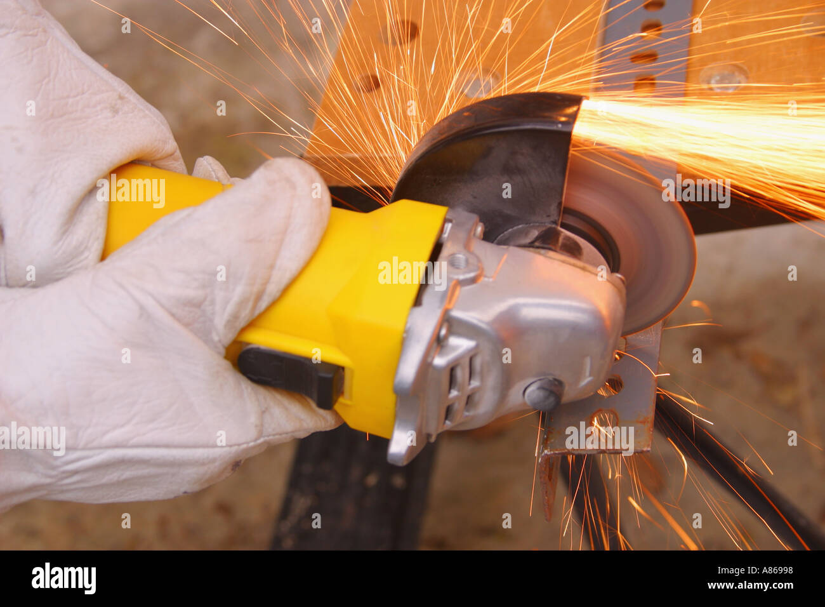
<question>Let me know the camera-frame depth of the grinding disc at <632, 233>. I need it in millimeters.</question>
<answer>365 millimeters</answer>
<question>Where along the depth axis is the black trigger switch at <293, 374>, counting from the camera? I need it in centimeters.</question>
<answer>31.3 centimeters</answer>
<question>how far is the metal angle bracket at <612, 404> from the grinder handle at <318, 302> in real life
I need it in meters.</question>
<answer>0.146 meters</answer>
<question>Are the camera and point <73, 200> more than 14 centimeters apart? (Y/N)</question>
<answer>Y</answer>
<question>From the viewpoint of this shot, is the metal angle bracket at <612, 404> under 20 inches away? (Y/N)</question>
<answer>Y</answer>
